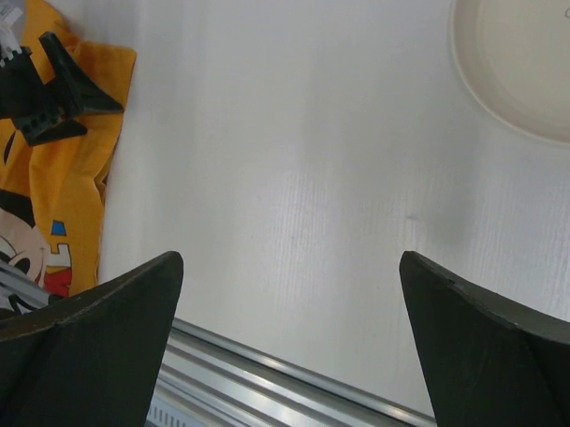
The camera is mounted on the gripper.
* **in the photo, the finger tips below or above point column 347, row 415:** above
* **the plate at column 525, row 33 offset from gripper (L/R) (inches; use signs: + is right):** +7.0
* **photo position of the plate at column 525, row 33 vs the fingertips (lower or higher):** higher
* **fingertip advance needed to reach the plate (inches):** 7.8
